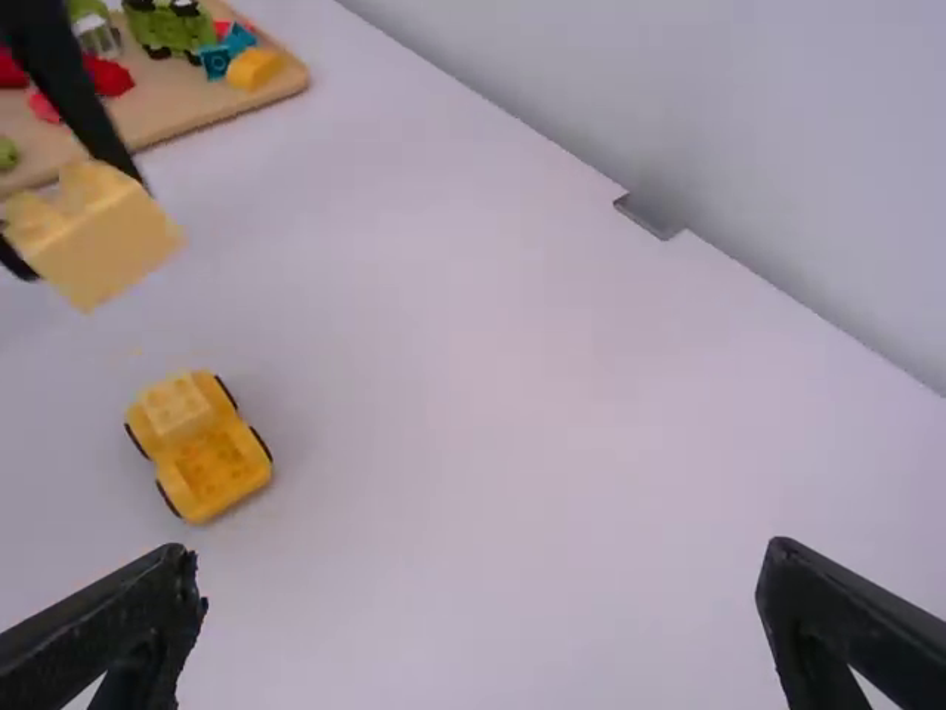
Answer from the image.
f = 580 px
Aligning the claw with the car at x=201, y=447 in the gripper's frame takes 0.164 m to the left and 0.122 m down.
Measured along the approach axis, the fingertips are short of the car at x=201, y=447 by 0.215 m.
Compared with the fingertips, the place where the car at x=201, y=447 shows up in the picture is higher.
